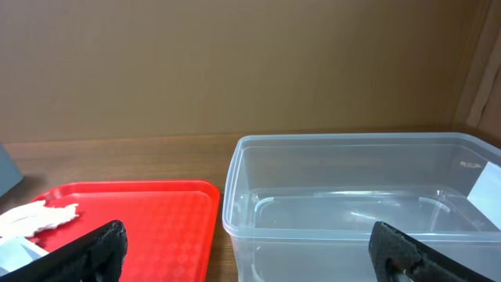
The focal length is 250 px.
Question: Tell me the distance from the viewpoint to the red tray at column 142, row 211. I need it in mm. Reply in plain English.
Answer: About 375 mm.

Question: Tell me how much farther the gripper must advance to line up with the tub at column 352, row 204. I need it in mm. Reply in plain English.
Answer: Approximately 228 mm.

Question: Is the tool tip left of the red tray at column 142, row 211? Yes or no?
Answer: no

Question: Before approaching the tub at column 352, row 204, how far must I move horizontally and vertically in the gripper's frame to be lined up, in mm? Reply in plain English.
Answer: In the gripper's own frame, pointing the fingers straight at the tub at column 352, row 204 calls for a shift of 152 mm right and 170 mm down.

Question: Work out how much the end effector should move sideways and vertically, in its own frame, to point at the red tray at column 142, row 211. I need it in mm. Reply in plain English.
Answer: It's 159 mm left and 182 mm down in the gripper's frame.

